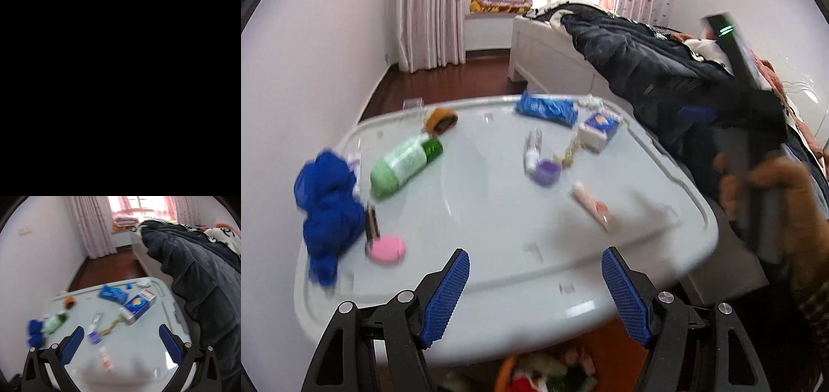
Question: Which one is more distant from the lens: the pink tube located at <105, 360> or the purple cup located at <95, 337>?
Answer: the purple cup

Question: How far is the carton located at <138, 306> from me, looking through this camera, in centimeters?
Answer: 26.8 cm

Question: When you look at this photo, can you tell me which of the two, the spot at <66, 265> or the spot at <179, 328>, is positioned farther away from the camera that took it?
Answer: the spot at <66, 265>

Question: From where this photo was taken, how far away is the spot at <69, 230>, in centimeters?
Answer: 103.4 cm

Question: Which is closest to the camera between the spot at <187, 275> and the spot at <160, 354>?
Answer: the spot at <160, 354>

